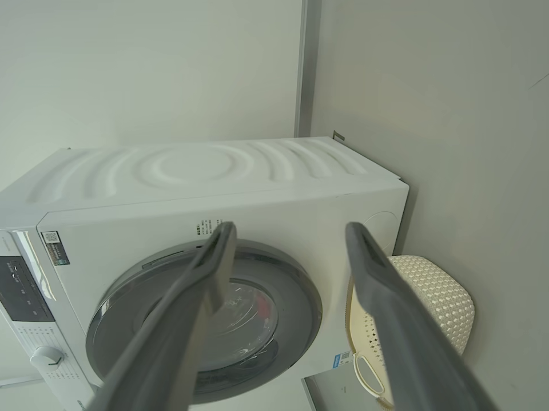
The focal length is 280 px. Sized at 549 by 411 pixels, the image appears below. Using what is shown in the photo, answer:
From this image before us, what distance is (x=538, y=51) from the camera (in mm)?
356

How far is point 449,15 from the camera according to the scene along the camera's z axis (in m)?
0.491

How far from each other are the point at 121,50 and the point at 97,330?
2.576 ft

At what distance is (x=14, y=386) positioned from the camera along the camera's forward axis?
3.838 ft

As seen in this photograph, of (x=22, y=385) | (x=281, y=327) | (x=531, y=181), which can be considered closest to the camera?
(x=531, y=181)

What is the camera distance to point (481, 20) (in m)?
0.436

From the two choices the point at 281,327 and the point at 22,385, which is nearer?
the point at 281,327

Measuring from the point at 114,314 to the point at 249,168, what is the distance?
0.407m

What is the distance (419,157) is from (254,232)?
37.5 cm

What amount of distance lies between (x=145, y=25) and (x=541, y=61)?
937 mm

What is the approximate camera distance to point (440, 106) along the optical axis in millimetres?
524

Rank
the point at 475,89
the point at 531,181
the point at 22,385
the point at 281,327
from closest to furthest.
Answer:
the point at 531,181 < the point at 475,89 < the point at 281,327 < the point at 22,385

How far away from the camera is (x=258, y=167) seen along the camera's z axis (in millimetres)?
673

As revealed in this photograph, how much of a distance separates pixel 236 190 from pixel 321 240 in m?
0.199

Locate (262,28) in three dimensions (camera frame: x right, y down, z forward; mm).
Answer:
(-40, -566, 935)

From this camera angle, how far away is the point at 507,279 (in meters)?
0.401

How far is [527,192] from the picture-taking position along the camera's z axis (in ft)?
1.229

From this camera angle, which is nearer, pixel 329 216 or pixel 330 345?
pixel 329 216

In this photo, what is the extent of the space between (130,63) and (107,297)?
0.722 meters

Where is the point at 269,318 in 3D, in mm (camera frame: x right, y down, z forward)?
(-13, 269, 645)

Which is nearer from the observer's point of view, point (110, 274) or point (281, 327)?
point (110, 274)

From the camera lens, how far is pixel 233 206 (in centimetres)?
50.3

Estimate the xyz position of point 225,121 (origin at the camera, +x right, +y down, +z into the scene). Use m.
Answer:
(-0.175, -0.296, 1.024)
